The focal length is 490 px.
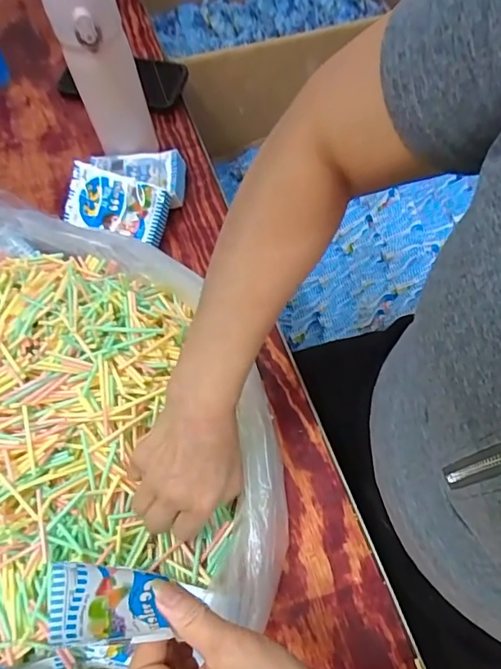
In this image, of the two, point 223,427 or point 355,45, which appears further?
point 223,427

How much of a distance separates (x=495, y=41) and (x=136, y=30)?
733 mm

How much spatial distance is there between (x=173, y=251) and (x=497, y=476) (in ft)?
1.53

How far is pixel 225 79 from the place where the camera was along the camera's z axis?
86.8 cm

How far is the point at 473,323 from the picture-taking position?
0.749ft

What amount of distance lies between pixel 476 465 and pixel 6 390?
401mm

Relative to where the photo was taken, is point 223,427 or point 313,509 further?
point 313,509

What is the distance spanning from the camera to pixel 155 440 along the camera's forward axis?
0.38 m

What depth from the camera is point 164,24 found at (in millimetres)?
1233

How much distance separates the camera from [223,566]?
15.36 inches

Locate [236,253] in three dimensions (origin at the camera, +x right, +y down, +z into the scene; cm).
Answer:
(-0.8, -5.0, 34.3)

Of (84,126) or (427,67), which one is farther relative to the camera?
(84,126)

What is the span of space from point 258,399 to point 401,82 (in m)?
0.26

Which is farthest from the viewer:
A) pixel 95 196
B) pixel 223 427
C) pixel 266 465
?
pixel 95 196

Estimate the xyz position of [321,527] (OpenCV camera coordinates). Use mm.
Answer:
(66, 179, 422)

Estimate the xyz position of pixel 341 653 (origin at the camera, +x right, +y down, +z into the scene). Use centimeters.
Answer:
(7.7, 27.0, 37.2)

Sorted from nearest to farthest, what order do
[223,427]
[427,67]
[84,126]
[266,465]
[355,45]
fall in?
[427,67] < [355,45] < [223,427] < [266,465] < [84,126]

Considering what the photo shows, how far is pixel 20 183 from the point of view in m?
0.68

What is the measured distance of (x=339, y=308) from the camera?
0.77 meters

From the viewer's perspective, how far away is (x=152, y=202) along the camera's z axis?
58.2 cm

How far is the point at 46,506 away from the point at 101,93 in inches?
17.68

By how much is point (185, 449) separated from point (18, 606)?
0.19m

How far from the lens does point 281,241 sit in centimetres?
34.0
